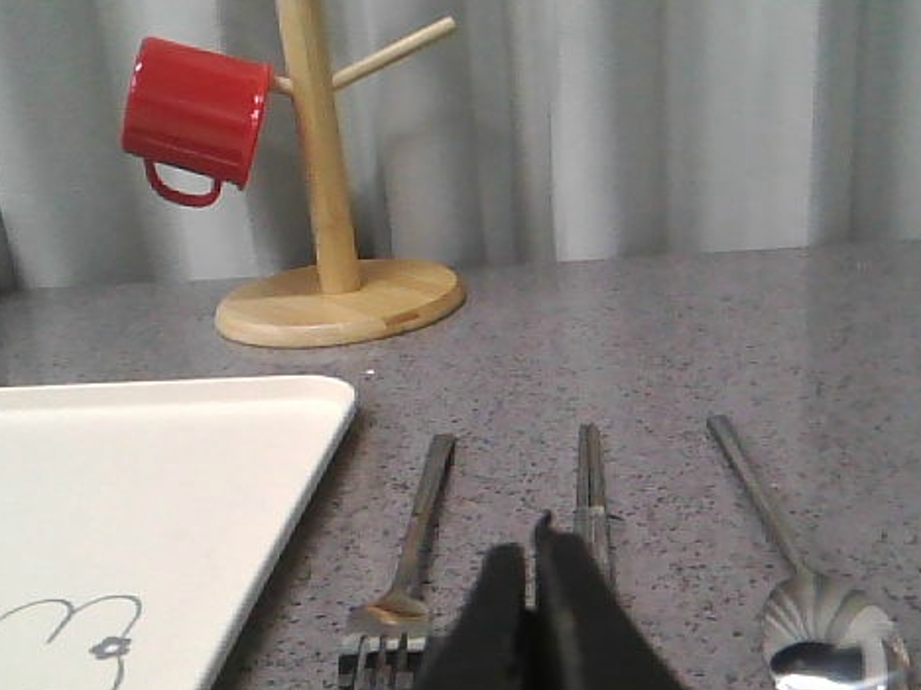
Measured from the camera, the fork near [410, 549] is 325 mm away.
The side of the gripper that the fork near [410, 549] is on is the left.
Distance from the claw tips to the chopsticks near [587, 480] is estimated at 251 mm.
Relative to the gripper, the spoon near [837, 653] is on the right.
